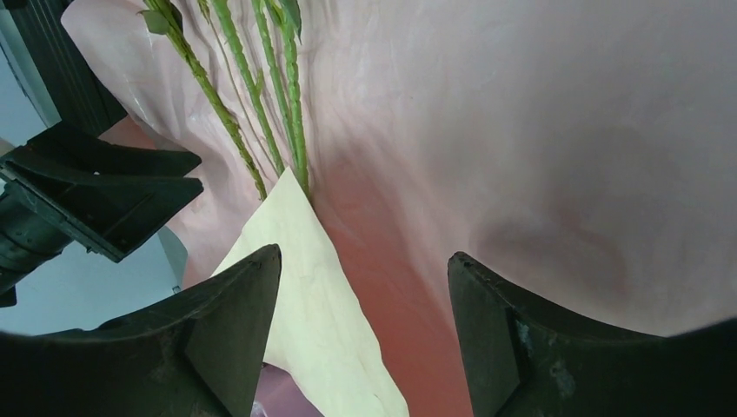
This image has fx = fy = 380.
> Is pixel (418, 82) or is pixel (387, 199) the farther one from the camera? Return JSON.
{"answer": "pixel (387, 199)"}
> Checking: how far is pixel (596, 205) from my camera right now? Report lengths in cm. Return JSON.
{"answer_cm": 11.1}
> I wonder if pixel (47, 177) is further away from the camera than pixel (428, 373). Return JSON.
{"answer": true}
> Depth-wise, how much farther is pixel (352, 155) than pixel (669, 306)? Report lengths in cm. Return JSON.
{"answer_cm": 8.5}
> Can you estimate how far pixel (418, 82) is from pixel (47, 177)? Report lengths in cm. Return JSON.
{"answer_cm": 27.7}
